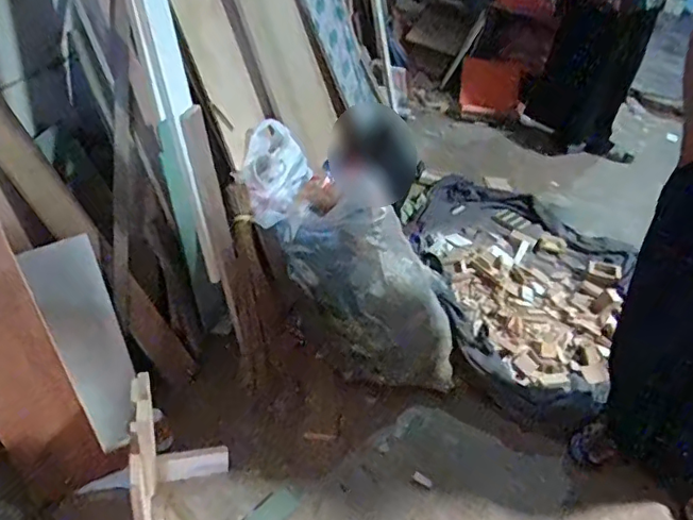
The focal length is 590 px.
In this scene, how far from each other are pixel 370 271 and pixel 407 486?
540mm

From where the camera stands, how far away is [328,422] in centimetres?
153.6

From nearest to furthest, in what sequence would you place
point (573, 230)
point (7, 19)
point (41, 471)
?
point (41, 471) < point (7, 19) < point (573, 230)

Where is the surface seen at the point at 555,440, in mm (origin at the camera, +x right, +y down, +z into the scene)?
(552, 478, 1566)

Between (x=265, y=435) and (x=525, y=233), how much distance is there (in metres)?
1.474

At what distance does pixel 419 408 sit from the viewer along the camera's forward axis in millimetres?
1603

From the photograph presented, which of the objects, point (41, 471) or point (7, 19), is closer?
point (41, 471)

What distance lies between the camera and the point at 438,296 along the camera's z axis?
1748mm

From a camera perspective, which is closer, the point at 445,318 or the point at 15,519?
the point at 15,519

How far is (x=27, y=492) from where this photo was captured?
122.8 cm

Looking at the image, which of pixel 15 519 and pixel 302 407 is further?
pixel 302 407

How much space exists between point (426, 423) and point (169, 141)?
96.5 centimetres

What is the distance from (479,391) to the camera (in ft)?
5.425

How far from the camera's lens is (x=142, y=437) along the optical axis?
1.019 metres

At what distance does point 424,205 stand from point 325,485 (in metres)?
1.335

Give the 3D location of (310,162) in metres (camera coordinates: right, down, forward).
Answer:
(-0.112, -0.309, 1.874)

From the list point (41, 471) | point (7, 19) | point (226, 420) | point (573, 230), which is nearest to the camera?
point (41, 471)

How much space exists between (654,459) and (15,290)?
1.519 m

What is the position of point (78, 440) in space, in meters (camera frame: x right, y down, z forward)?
(-0.527, 0.355, 1.165)

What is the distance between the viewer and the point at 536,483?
1.490 metres

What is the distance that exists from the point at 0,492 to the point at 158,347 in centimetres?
47.5

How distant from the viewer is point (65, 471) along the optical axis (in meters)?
1.159

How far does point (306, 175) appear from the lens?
1801mm
